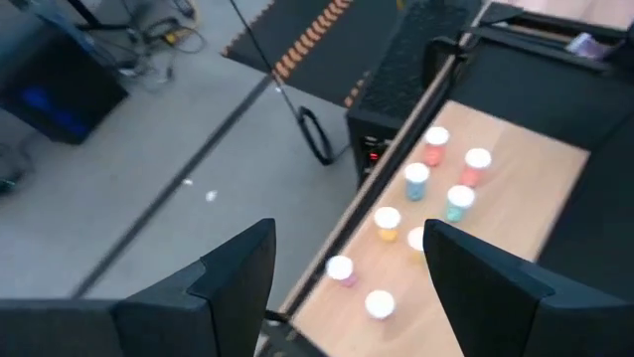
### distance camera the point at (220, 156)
5.7 feet.

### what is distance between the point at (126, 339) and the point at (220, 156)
5.8 feet.

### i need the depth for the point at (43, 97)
5.8 feet.

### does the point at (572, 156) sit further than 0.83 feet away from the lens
Yes.

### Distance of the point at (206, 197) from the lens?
5.3 feet.

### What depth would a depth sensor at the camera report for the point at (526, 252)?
1.3 feet.

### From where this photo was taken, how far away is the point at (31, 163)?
6.7 feet.

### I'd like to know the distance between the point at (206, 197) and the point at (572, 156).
4.9 feet.

